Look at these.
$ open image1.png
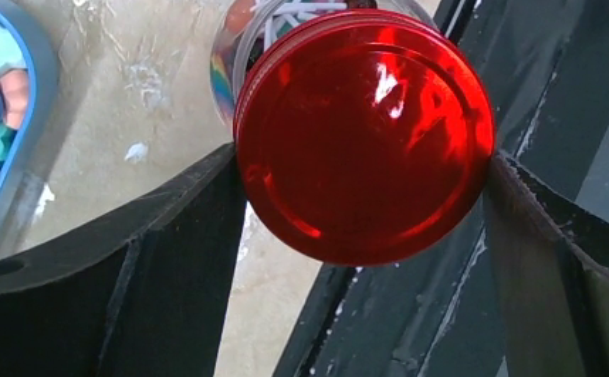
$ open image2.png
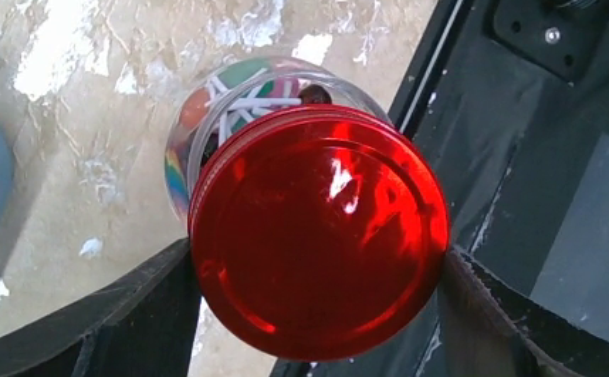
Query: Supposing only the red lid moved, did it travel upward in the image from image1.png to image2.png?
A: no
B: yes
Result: A
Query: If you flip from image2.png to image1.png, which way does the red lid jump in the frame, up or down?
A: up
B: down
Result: A
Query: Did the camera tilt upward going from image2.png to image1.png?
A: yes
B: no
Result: B
